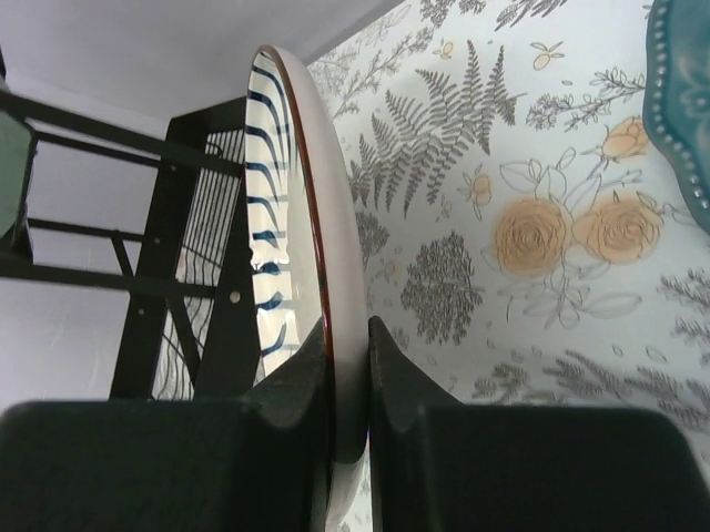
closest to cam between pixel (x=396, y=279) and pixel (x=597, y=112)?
Pixel (x=597, y=112)
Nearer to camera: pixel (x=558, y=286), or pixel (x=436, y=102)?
Pixel (x=558, y=286)
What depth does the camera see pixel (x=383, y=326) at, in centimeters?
13.3 centimeters
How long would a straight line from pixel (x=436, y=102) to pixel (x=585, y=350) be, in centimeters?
17.2 centimeters
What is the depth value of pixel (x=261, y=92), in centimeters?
22.5 centimeters
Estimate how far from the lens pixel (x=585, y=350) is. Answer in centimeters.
18.2 centimeters
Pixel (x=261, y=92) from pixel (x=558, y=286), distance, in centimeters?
17.4 centimeters
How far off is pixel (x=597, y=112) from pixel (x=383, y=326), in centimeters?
14.4 centimeters
